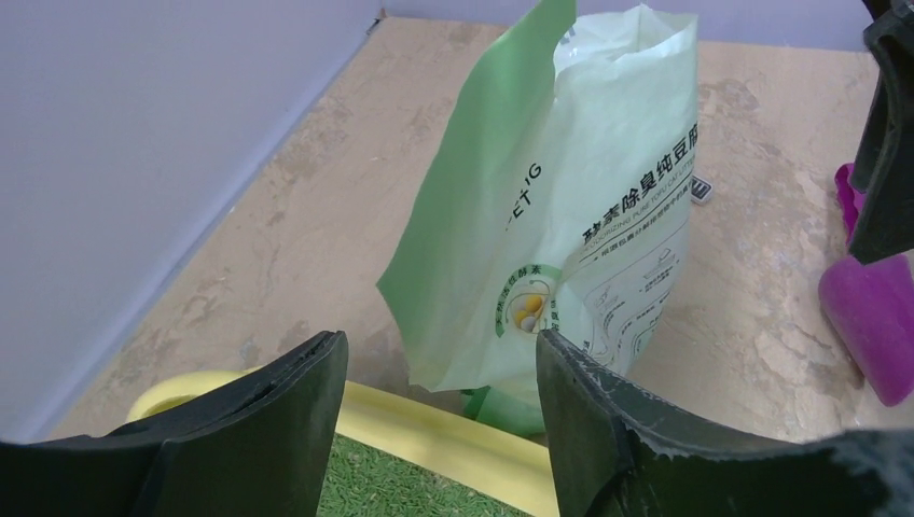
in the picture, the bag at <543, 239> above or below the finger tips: Above.
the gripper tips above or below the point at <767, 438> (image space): Above.
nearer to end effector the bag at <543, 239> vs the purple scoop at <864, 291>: The bag.
